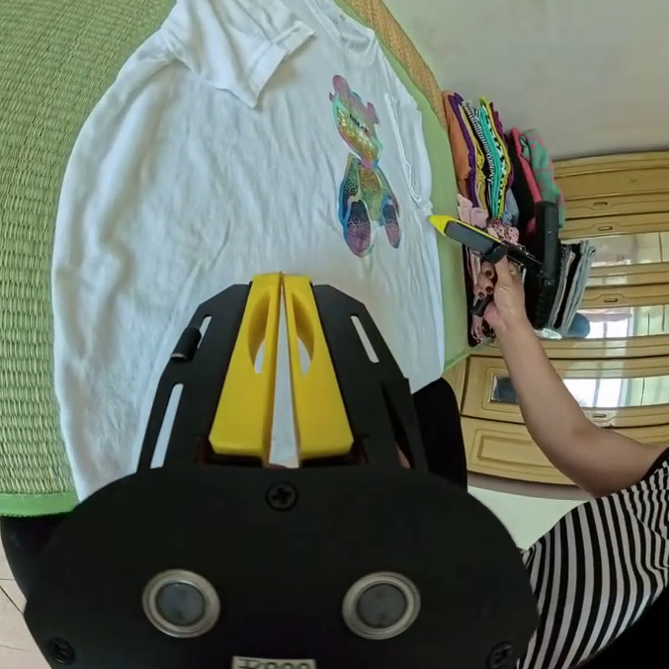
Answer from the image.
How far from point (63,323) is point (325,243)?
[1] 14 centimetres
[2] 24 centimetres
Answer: 2
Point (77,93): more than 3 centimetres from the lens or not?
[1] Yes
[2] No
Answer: 1
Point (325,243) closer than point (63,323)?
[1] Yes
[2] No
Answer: 2
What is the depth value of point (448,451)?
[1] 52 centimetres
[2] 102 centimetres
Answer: 1
